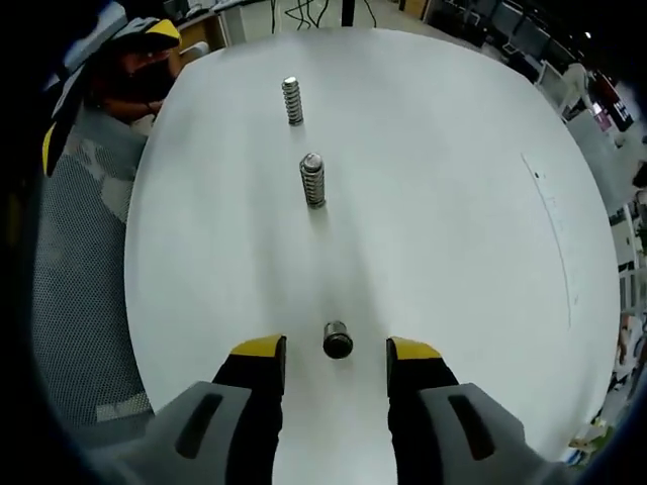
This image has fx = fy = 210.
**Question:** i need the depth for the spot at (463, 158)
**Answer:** Approximately 20.3 cm.

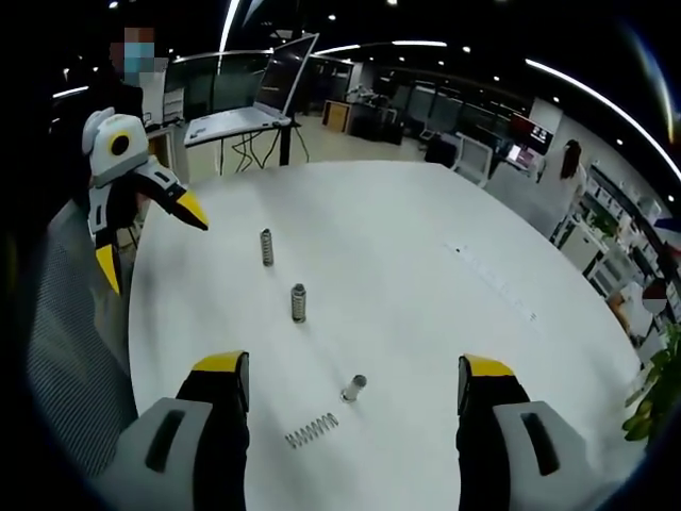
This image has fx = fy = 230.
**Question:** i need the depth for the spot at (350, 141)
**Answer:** Approximately 406.9 cm.

